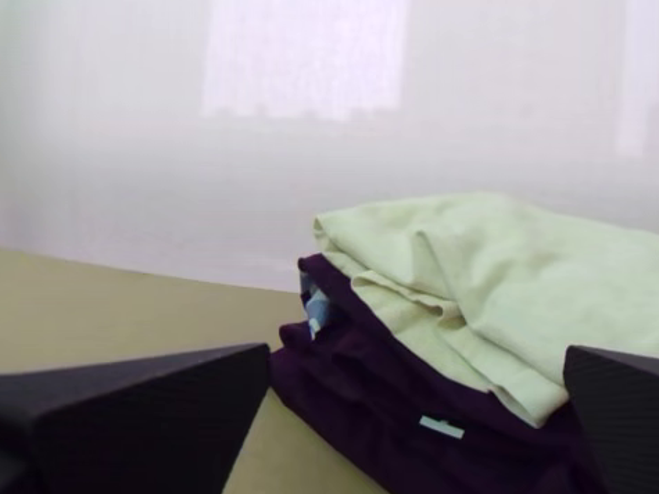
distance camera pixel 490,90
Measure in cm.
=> It's about 59.5 cm away.
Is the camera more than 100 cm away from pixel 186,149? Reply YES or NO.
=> NO
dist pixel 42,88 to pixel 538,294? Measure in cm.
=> Roughly 88.9 cm.
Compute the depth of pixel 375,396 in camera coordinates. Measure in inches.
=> Its depth is about 10.2 in.
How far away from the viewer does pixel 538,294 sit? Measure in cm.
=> 21.6 cm from the camera.
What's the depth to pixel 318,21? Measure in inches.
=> Around 24.4 in.
